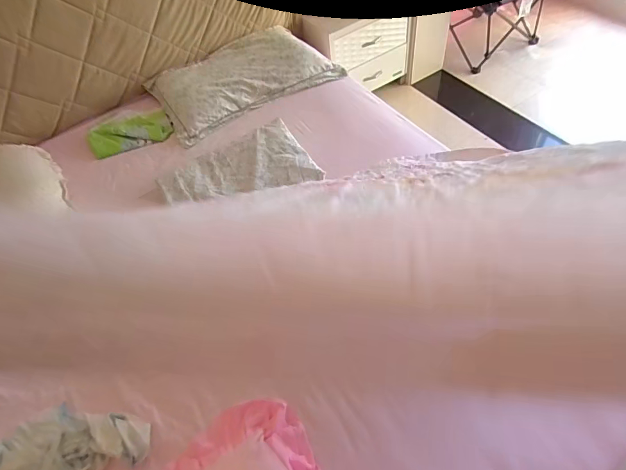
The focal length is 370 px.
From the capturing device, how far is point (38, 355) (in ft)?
3.249

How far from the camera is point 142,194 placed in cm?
128.4

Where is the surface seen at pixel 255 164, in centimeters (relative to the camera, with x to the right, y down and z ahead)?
(-19.6, -24.0, 126.6)

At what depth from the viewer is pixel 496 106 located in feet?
6.705

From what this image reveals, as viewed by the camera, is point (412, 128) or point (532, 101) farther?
point (532, 101)

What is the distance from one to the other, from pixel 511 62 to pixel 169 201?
2.179 metres

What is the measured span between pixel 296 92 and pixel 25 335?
124.3 cm

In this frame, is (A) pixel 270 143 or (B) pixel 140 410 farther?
(A) pixel 270 143

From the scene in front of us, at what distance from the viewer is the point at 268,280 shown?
95.7 cm

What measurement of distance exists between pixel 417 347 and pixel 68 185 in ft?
4.262

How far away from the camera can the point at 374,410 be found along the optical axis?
0.826 m

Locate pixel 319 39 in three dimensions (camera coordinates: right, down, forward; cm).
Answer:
(3.0, -96.8, 183.2)

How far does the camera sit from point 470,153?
3.041 feet

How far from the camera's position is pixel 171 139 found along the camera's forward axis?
1509 millimetres

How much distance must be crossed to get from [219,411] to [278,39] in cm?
149.3

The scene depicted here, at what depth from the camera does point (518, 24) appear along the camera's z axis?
2162 millimetres

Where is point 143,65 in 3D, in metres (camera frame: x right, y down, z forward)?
(-0.740, -0.743, 1.619)

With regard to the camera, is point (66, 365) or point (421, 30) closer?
point (66, 365)

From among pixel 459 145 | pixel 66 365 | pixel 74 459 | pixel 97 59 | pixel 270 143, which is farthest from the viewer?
pixel 459 145

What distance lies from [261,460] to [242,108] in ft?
4.153

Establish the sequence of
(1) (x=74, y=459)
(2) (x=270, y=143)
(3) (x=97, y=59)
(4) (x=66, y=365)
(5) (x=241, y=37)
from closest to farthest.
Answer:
(1) (x=74, y=459) → (4) (x=66, y=365) → (2) (x=270, y=143) → (3) (x=97, y=59) → (5) (x=241, y=37)

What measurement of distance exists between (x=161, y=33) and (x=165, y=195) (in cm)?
83.4

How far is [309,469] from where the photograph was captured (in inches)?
30.26
